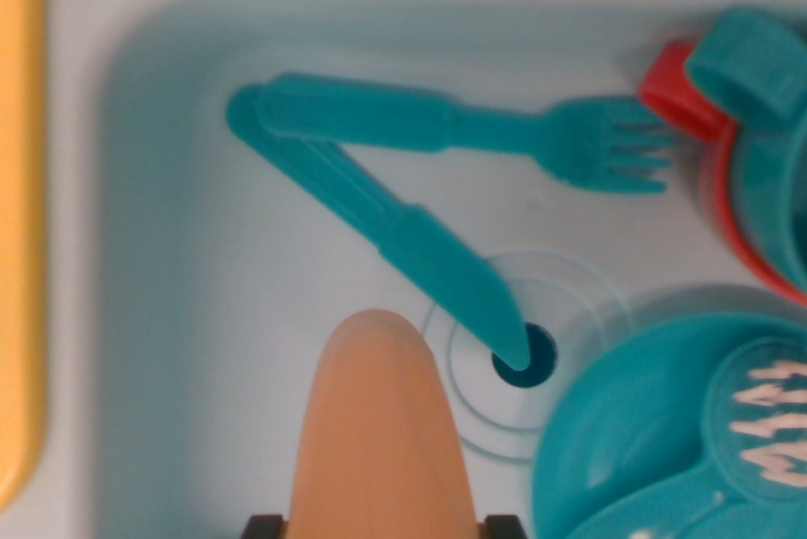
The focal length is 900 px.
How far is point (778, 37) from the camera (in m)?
0.17
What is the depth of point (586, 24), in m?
0.20
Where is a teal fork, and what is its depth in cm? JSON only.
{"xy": [502, 134], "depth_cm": 24.2}
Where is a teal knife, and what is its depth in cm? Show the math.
Position in the image: (383, 223)
Edges: (236, 92), (529, 341)
Span in the image = sqrt((529 - 236)^2 + (341 - 92)^2) = 385 px
Physical span: about 10.4 cm
Distance = focal length * physical span / span in the image = 900 * 10.4 / 385 = 24.3 cm
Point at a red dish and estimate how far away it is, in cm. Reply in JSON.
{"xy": [687, 119], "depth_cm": 21.8}
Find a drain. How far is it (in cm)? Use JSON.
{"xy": [534, 371], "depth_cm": 25.2}
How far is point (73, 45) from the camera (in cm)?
18.2
